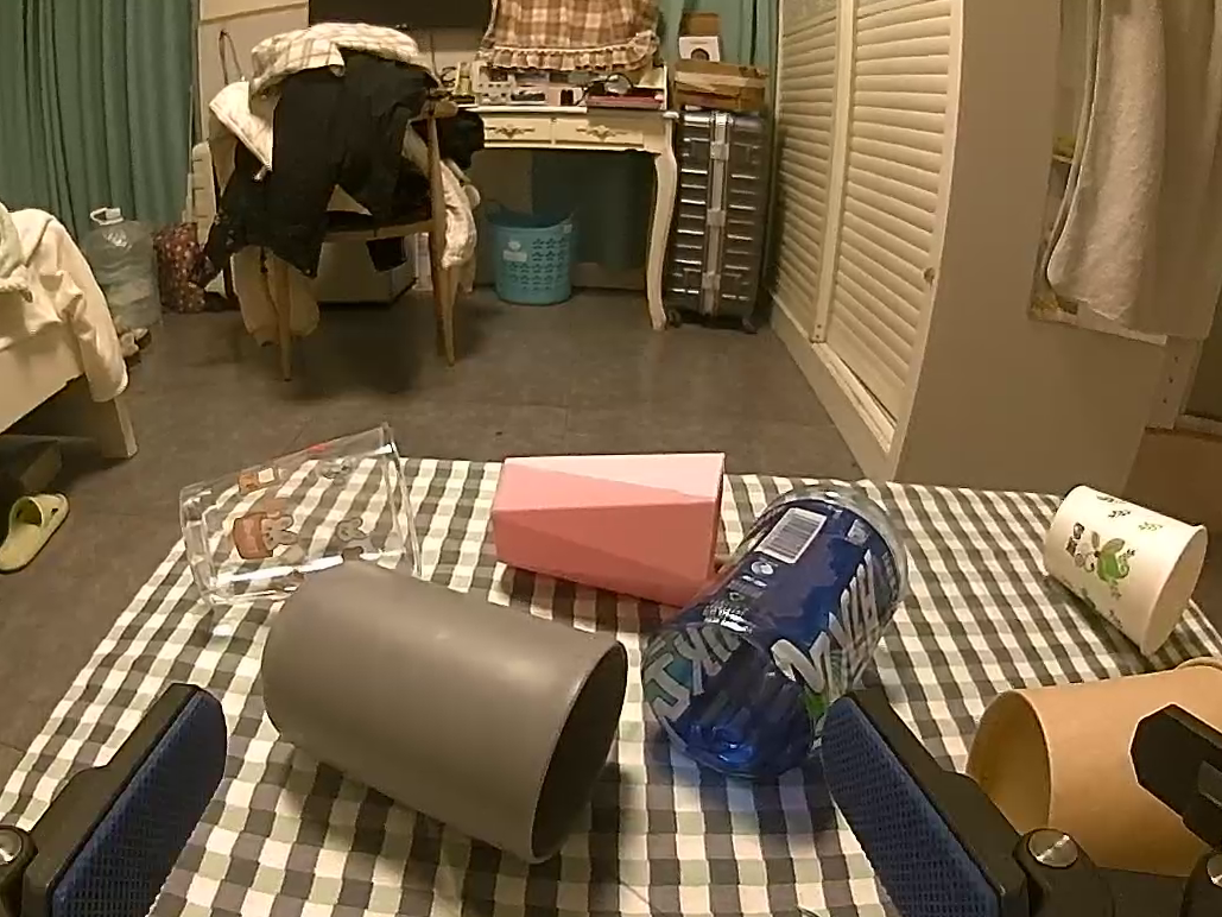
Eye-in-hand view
Prompt: The arm must reach the blue bottle at pixel x=742, y=677, starting from the grey cylinder at pixel x=473, y=709; which direction across the image is that, right or left?
Response: right

Prompt: For someone facing the camera, would it be right to tell them the grey cylinder at pixel x=473, y=709 is on their left compared to the blue bottle at pixel x=742, y=677?
Response: no

